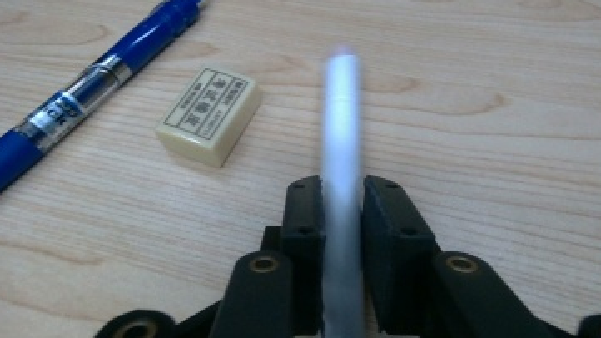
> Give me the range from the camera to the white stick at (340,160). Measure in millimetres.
Approx. 102 millimetres
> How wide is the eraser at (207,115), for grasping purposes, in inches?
Approx. 1 inch
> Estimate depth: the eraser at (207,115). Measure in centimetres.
Approx. 12 centimetres
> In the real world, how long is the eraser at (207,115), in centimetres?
Approx. 3 centimetres
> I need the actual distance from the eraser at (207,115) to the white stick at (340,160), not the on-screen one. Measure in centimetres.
Approx. 5 centimetres
